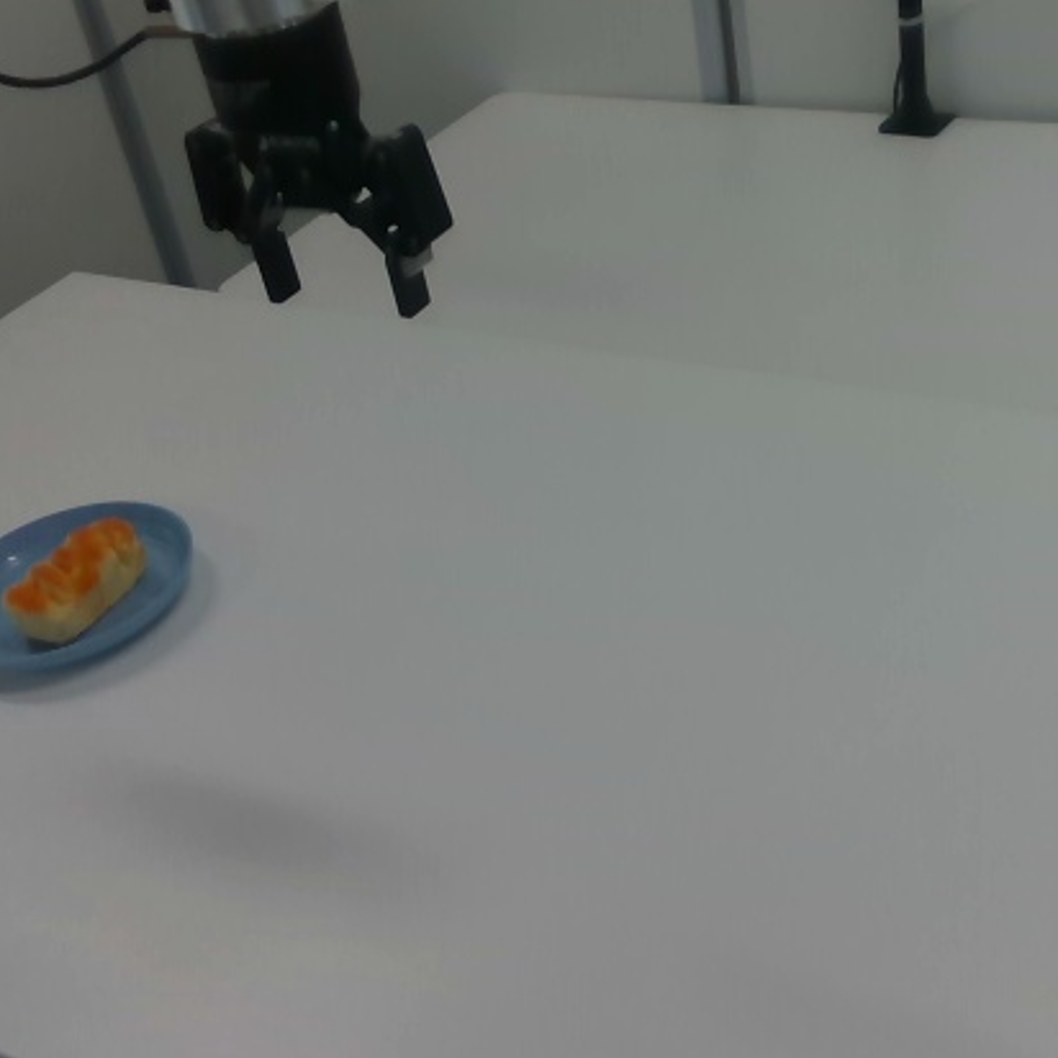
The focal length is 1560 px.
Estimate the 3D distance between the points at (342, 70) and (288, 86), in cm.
3.3
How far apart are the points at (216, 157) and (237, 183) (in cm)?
2.3
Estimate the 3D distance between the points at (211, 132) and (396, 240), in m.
0.126
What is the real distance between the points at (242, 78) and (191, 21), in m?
0.035
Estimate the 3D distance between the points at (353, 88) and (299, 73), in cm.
3.7
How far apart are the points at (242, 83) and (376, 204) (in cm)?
9.2
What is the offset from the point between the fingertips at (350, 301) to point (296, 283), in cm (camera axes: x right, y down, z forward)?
-3.6, -1.2, 2.2
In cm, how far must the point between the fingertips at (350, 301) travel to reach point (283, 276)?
4.5
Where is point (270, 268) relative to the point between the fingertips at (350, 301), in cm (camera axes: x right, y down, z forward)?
-4.5, -1.9, 0.1
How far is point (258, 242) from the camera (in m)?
0.876
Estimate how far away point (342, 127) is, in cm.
80.2
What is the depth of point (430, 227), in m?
0.819
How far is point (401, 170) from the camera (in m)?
0.797
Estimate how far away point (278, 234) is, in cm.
88.5
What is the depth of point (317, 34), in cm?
77.7
